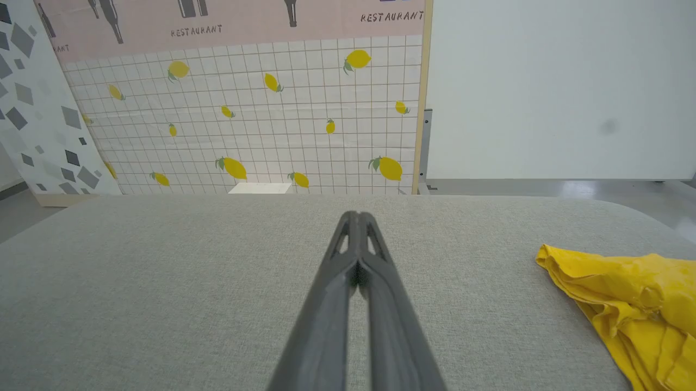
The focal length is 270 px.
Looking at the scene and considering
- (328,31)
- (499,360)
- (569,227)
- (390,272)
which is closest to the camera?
(390,272)

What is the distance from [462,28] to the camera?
33.96 inches

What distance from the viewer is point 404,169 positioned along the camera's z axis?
0.948 m

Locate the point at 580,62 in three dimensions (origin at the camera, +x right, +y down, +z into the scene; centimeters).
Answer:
(77.5, -44.4, 86.7)

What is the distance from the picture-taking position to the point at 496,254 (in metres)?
0.308

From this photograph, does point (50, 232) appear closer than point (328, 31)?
Yes

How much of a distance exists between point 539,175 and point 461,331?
1103 millimetres

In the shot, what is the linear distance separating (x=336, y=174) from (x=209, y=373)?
815mm

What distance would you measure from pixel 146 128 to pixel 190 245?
0.907 meters

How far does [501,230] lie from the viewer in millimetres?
350

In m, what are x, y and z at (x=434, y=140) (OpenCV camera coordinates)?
(0.337, -0.212, 1.053)

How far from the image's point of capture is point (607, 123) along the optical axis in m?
0.947

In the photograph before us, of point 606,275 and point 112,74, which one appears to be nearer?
point 606,275

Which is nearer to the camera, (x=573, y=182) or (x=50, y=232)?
(x=50, y=232)

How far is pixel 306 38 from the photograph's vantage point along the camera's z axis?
792mm

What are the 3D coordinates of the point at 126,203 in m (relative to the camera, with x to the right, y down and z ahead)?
(-0.416, 0.016, 0.494)

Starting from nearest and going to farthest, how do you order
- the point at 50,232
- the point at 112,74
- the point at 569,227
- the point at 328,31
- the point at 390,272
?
the point at 390,272, the point at 569,227, the point at 50,232, the point at 328,31, the point at 112,74

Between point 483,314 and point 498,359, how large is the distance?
4.0 centimetres

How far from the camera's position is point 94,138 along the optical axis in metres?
1.041

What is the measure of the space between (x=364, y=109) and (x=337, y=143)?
0.145 m

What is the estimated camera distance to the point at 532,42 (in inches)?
33.74

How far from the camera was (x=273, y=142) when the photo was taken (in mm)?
961

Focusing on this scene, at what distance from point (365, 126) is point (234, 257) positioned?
26.59 inches
